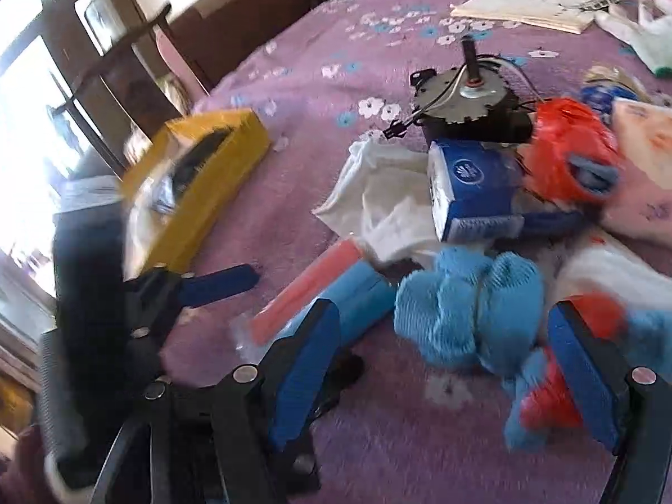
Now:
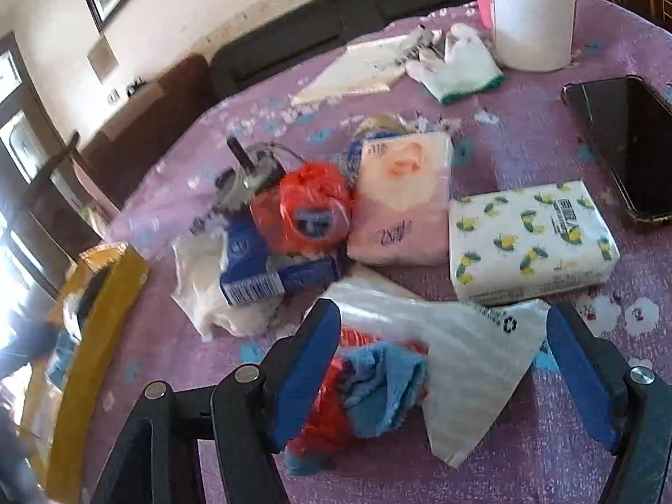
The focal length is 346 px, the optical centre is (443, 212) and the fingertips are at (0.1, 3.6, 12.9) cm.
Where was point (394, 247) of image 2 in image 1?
[658, 224]
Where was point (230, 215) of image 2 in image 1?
[444, 127]
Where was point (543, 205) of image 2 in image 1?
out of view
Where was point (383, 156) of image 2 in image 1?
[643, 122]
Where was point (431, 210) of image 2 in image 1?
out of view
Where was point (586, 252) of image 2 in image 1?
out of view
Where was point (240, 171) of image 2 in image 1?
[461, 79]
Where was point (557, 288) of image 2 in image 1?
out of view
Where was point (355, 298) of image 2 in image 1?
[638, 273]
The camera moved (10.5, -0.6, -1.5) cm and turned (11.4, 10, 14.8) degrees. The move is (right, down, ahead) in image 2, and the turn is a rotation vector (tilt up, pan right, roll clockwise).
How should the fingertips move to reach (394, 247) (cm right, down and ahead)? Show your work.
Same point in image 1: (658, 224)
Lens distortion: too large to triangulate
Depth by eye: about 17.5 cm
Right of the camera = (x - centre x) * depth / focal length = (394 - 443) * 17.5 / 346 = -2.5 cm
Down from the camera = (y - centre y) * depth / focal length = (247 - 212) * 17.5 / 346 = 1.8 cm
Offset = (right, down, depth) - fingertips = (-2.5, 1.8, 17.5) - (0.1, 3.6, 12.9) = (-2.6, -1.8, 4.6) cm
Is that point where the fingertips would close? no
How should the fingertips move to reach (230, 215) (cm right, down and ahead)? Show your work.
Same point in image 1: (444, 127)
Lens distortion: too large to triangulate
Depth by eye: about 20.2 cm
Right of the camera: about -14.4 cm
Down from the camera: about 0.2 cm
Offset = (right, down, depth) - fingertips = (-14.4, 0.2, 20.2) - (0.1, 3.6, 12.9) = (-14.5, -3.4, 7.3) cm
Is that point where the fingertips would close? no
